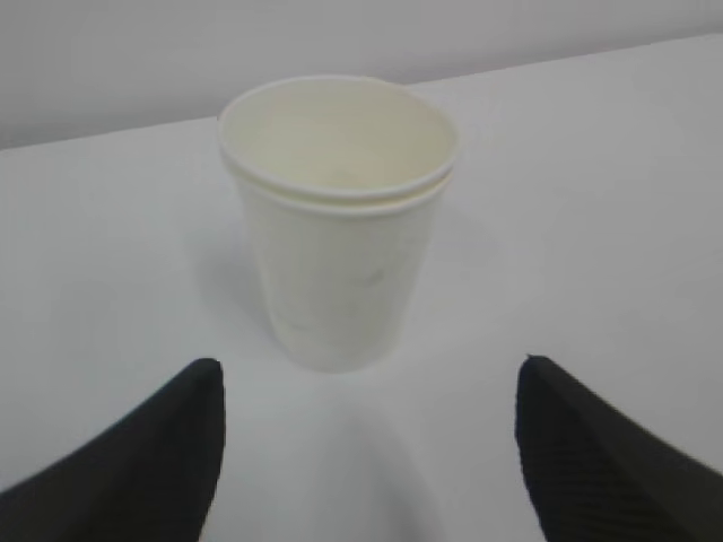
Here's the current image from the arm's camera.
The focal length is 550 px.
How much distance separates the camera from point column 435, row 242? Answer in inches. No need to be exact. Approximately 11 in
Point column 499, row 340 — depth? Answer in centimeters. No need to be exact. Approximately 23 cm
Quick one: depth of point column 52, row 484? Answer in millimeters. Approximately 73 mm
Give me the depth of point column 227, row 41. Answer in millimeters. Approximately 350 mm
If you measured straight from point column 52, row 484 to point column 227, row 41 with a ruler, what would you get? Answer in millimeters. Approximately 324 mm
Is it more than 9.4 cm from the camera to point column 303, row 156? Yes
